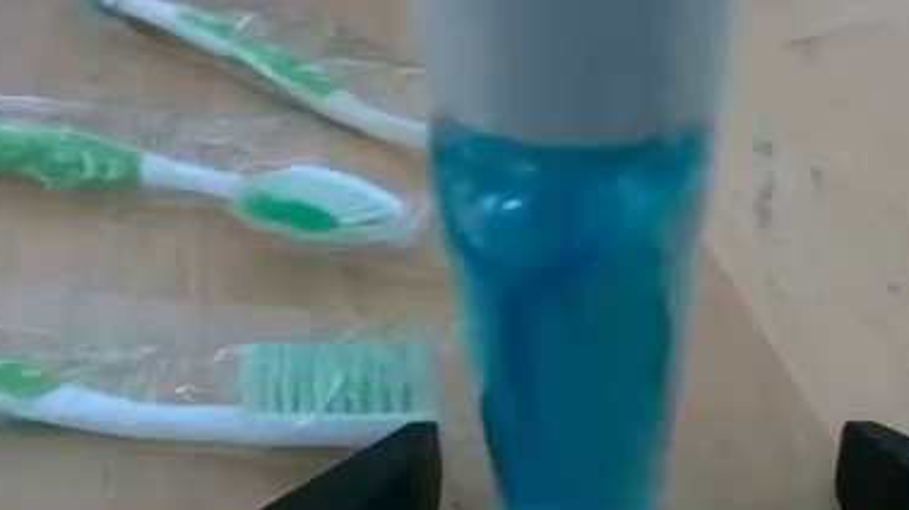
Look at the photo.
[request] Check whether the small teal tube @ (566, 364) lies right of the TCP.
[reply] No.
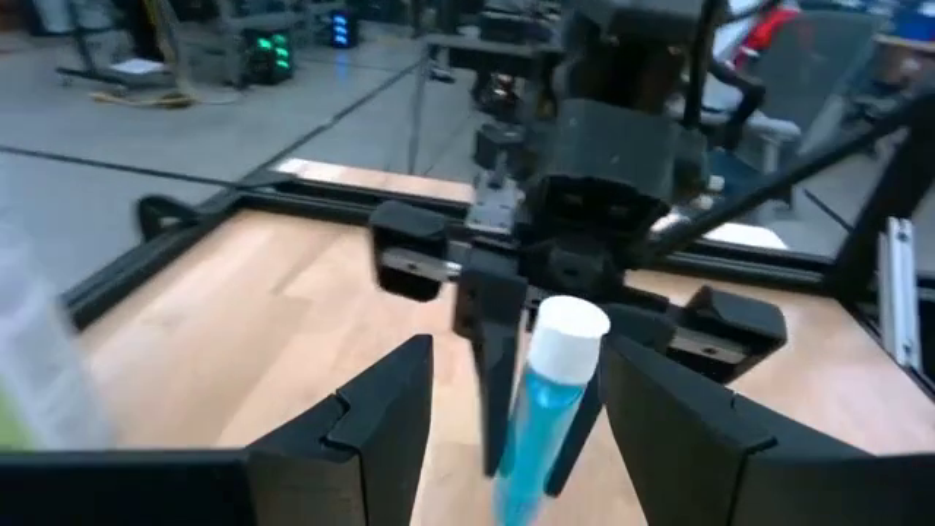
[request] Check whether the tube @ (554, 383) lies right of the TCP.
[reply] Yes.
